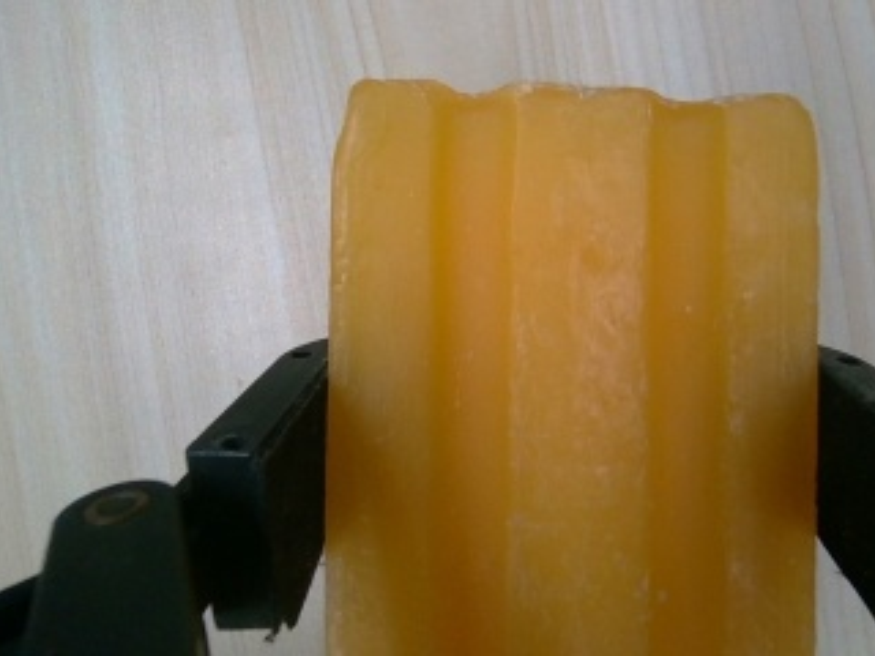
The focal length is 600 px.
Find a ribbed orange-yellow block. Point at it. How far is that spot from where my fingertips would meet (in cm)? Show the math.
Where the fingertips would meet: pixel (551, 362), depth ≈ 11.2 cm
Ribbed orange-yellow block: pixel (572, 321), depth ≈ 7.7 cm
Forward = object depth - fingertip depth = 7.7 - 11.2 = -3.5 cm
Right of the fingertips ≈ 0.0 cm
Down from the fingertips ≈ -0.7 cm
Straight-line distance = sqrt(forward^2 + right^2 + down^2) = sqrt((-3.5)^2 + 0.0^2 + (-0.7)^2) = 3.6 cm
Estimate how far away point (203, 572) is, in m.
0.067
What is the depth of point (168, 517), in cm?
6.1
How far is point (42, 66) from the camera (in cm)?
16.7
